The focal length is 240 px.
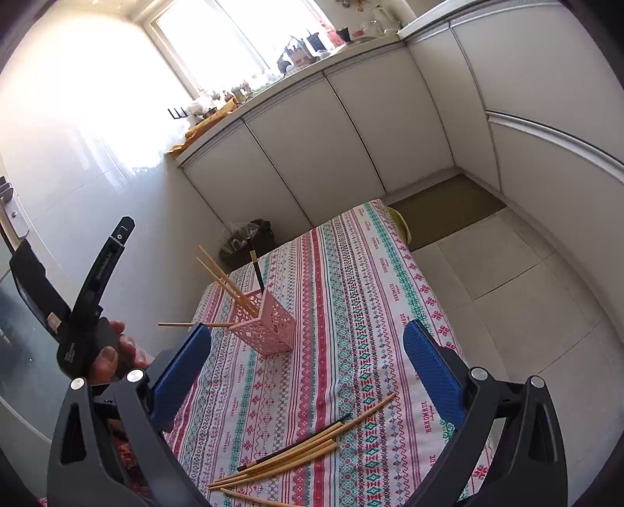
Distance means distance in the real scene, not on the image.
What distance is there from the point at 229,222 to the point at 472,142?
1.210 m

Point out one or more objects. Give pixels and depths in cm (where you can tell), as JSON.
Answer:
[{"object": "dark mat", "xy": [449, 207], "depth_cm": 91.2}, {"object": "pink lattice holder", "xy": [269, 324], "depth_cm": 36.7}, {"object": "lined bin", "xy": [246, 242]}, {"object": "striped tablecloth", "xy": [351, 293], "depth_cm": 43.2}]

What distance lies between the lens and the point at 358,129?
923 mm

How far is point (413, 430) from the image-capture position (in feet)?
0.656

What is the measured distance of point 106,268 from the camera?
0.539ft

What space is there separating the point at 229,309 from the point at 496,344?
715 millimetres

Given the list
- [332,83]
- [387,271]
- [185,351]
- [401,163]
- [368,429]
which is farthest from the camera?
[401,163]

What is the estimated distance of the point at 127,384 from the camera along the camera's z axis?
0.056 m

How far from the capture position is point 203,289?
0.914m

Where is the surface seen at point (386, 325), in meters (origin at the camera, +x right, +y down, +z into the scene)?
(0.119, 0.102, 0.338)

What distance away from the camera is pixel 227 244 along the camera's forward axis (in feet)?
3.723

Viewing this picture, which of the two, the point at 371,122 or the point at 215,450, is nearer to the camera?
the point at 215,450

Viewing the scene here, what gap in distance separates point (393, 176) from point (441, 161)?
27.0cm

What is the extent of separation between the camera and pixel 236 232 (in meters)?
1.158

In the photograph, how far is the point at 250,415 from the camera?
0.329 m

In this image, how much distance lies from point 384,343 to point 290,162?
36.08 inches

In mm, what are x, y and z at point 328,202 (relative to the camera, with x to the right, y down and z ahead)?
(105, -267, 1138)

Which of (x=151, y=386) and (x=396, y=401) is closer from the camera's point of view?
(x=151, y=386)
